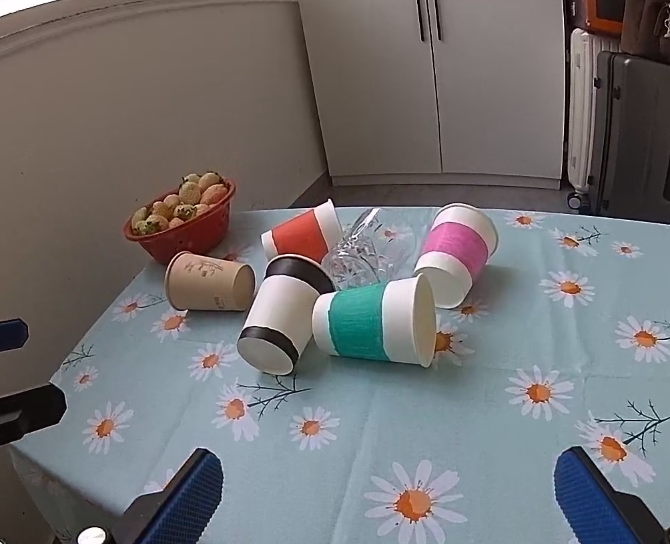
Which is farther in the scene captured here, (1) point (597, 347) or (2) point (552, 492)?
(1) point (597, 347)

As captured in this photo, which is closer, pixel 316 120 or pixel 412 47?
pixel 412 47

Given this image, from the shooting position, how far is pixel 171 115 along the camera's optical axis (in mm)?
971

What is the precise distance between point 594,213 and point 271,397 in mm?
1269

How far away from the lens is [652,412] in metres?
0.235

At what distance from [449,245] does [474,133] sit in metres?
1.343

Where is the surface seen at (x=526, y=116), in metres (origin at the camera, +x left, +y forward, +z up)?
(-0.716, 1.398, 0.639)

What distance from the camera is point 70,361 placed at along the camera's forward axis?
45.2 cm

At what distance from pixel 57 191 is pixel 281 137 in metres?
0.944

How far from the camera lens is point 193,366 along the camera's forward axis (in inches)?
15.55

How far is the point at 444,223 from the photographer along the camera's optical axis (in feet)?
1.314

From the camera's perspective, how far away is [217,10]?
104.8cm

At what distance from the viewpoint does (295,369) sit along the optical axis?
14.25 inches

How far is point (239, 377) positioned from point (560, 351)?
0.293 meters

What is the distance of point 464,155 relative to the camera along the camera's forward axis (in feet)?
5.213

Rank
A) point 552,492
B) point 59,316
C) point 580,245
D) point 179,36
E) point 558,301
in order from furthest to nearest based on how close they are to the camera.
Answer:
point 179,36 → point 59,316 → point 580,245 → point 558,301 → point 552,492

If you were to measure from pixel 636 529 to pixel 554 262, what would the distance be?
1.361 ft

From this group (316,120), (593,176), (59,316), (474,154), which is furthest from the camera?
(316,120)

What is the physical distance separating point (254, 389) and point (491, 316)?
230 mm

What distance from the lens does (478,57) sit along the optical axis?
133.8 cm

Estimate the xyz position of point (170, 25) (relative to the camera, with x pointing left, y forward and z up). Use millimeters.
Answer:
(454, 895, 676)

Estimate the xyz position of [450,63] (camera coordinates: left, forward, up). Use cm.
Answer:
(-41.0, 139.1, 82.0)

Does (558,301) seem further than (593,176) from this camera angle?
No
